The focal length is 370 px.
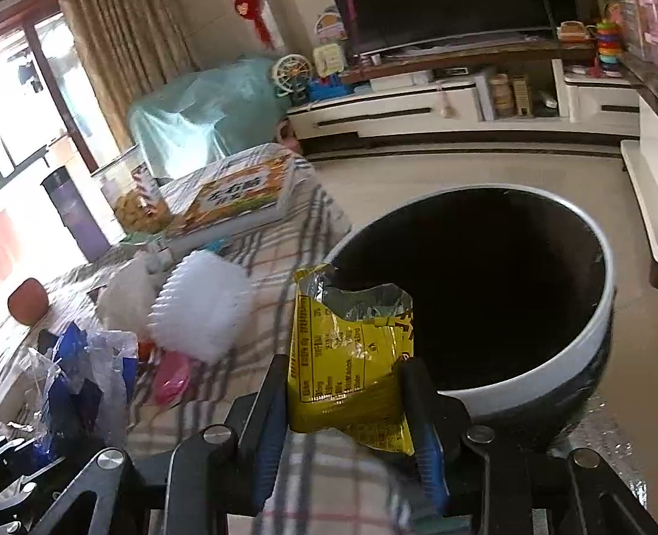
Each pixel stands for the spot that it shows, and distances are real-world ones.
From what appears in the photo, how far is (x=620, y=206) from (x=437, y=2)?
1145mm

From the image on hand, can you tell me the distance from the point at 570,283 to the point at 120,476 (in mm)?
272

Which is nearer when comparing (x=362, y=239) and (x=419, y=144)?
(x=362, y=239)

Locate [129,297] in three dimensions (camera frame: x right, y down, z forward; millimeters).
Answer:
(-163, 24, 268)

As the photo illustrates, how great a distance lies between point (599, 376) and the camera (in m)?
0.144

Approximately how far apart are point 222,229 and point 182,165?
1853 millimetres

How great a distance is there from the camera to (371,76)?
158.5 cm

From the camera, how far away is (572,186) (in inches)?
40.90

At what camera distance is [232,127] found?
1.795m

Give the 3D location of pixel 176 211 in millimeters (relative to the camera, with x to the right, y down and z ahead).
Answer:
(-268, -98, 603)

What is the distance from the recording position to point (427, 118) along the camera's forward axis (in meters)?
1.538

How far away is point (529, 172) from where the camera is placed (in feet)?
3.944

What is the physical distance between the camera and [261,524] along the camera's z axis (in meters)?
0.146

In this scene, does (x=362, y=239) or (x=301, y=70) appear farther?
(x=301, y=70)

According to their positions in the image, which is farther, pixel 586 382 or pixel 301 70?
pixel 301 70

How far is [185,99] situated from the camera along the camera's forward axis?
1962 millimetres

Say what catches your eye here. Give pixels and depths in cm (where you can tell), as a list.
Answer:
- white trash bin (545, 386): 13.5 cm
- blue wrapper (75, 386)
- torn yellow snack packet (349, 368): 10.6 cm

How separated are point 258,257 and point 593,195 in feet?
3.736
